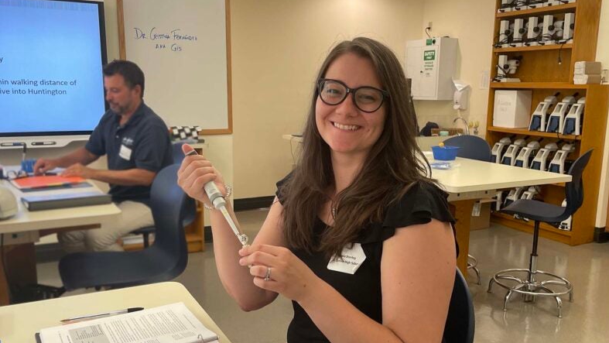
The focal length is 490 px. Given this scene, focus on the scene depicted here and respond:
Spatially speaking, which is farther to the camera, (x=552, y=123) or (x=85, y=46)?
(x=552, y=123)

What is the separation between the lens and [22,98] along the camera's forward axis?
208cm

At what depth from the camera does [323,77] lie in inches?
45.7

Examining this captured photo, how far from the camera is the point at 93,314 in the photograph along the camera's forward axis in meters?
1.16

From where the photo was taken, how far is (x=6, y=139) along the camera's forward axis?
82.9 inches

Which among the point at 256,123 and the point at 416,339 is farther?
the point at 256,123

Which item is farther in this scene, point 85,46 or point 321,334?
point 85,46

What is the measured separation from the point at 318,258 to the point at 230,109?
2.54 m

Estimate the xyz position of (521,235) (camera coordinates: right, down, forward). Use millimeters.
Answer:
(1909, 564, 4309)

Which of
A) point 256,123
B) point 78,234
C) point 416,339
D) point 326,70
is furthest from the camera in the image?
point 256,123

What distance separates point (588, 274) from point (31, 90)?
3560 mm

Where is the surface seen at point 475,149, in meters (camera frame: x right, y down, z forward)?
(1.25, -0.16, 3.59)

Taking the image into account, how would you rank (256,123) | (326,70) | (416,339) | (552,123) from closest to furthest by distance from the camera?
(416,339)
(326,70)
(552,123)
(256,123)

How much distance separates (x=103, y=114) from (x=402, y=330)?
5.95ft

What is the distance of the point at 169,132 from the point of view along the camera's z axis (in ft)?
8.86

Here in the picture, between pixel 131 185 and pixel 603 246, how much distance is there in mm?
3740

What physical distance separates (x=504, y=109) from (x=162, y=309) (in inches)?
164

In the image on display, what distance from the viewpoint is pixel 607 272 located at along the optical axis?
343cm

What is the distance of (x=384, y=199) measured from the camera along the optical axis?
3.57ft

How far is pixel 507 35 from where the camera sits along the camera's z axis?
4570mm

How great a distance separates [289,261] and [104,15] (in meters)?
2.23

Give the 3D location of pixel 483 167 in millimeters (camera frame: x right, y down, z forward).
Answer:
(1137, -25, 3122)

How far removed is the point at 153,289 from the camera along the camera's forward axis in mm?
1311
